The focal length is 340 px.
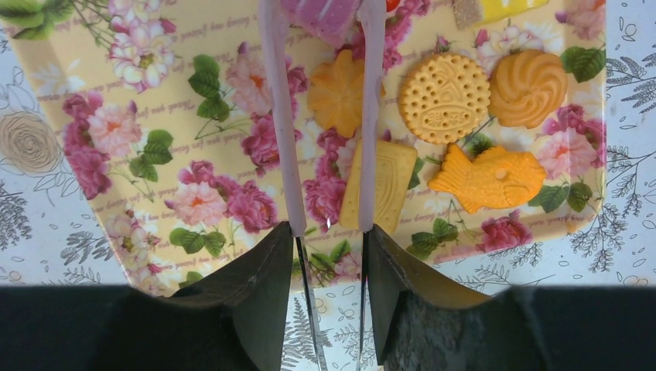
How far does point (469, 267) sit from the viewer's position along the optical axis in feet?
0.738

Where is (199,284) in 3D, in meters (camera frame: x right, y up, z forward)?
(-0.032, -0.023, 0.081)

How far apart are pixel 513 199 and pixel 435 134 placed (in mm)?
58

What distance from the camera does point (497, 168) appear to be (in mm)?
185

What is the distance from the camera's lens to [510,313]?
1.35 inches

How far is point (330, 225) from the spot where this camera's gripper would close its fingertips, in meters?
0.063

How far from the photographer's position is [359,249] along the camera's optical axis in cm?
21.9

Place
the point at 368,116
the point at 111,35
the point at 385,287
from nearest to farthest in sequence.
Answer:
the point at 385,287 < the point at 368,116 < the point at 111,35

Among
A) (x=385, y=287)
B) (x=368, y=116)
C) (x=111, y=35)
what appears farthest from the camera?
(x=111, y=35)

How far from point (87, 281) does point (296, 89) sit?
0.200 metres

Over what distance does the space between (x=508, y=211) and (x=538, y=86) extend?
77 millimetres

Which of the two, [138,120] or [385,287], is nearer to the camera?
[385,287]

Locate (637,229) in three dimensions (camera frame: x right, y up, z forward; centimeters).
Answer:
(19.8, -2.6, 21.4)

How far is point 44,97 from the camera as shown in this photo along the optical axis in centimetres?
17.9

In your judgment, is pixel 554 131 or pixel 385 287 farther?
pixel 554 131

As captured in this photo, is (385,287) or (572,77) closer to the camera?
(385,287)

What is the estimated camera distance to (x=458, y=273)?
0.227m

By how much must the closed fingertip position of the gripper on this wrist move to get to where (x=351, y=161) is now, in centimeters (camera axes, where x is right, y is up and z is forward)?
(1.3, 3.5, 4.8)

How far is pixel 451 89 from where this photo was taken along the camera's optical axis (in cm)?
17.5

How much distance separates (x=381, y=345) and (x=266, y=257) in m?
0.043

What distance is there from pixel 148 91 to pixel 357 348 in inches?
8.71

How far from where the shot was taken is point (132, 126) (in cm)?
19.5

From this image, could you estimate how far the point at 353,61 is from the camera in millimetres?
178

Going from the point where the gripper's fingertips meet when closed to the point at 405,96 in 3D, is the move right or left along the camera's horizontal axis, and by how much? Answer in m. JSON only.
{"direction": "right", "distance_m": 0.040}

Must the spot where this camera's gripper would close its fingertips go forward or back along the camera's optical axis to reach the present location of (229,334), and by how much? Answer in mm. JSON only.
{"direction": "back", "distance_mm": 94}

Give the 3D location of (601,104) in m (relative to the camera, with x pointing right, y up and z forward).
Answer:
(0.143, 0.045, 0.175)

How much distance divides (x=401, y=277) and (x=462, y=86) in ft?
0.419
